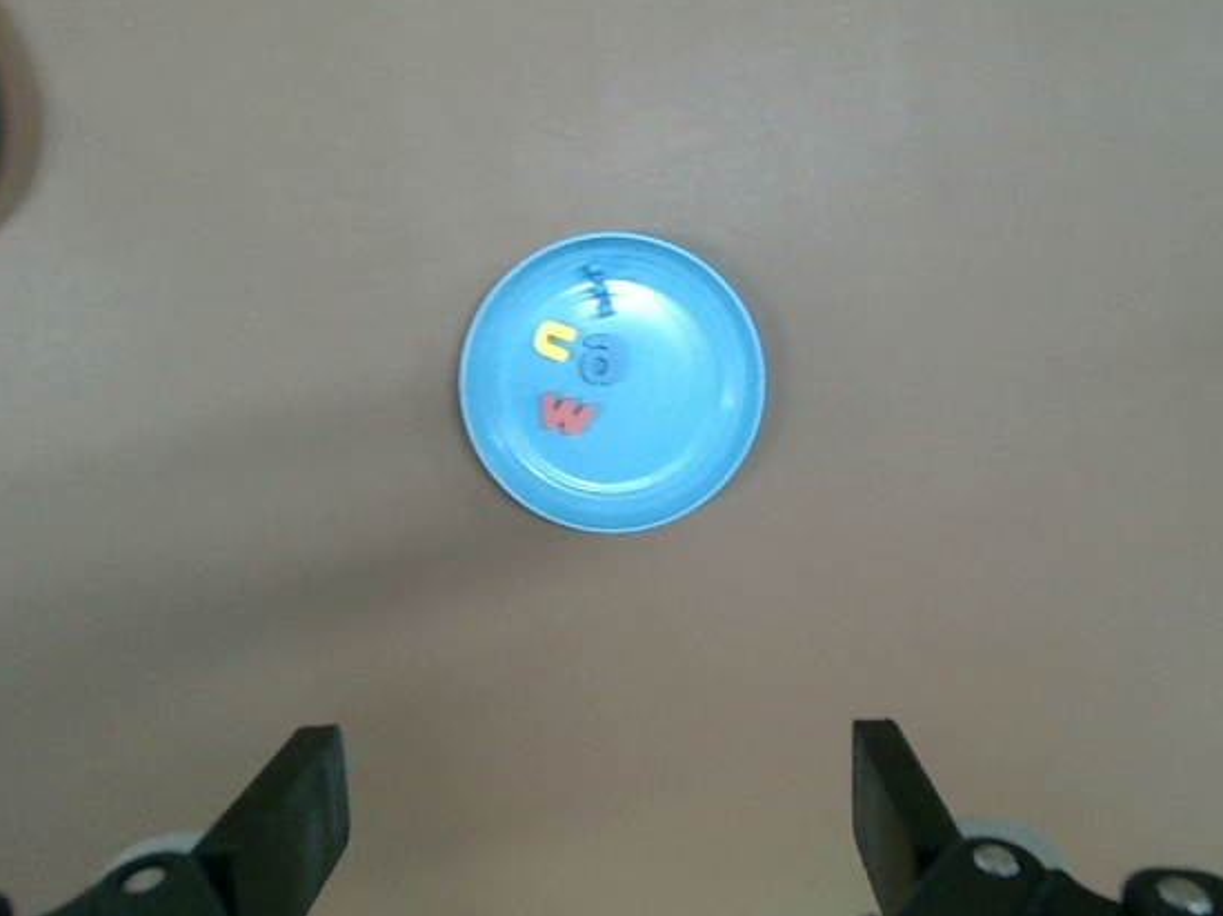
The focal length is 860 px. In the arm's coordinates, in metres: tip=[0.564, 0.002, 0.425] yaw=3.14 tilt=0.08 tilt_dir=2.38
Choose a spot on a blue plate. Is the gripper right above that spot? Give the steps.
Blue plate: at (612, 361)
Where the gripper would land: (600, 403)
Offset right in the picture ≈ 0.009 m
Offset up in the picture ≈ 0.028 m
Picture right, in the arm's axes = (cos(yaw), sin(yaw)) = (cos(3.14), sin(3.14)) = (-1.000, 0.002)
Picture up, in the arm's axes = (-sin(yaw), cos(yaw)) = (-0.002, -1.000)
Move = offset right × picture right + offset up × picture up = 0.009 × (-1.000, 0.002) + 0.028 × (-0.002, -1.000) = (-0.009, -0.028) m
Goal = tip + move = (0.564, 0.002) + (-0.009, -0.028) = (0.555, -0.026) m
Distance to move = √((-0.009)² + (-0.028)²) = 0.029 m
Lined up (within 0.02 m)? 0.029 ≥ 0.02, so no
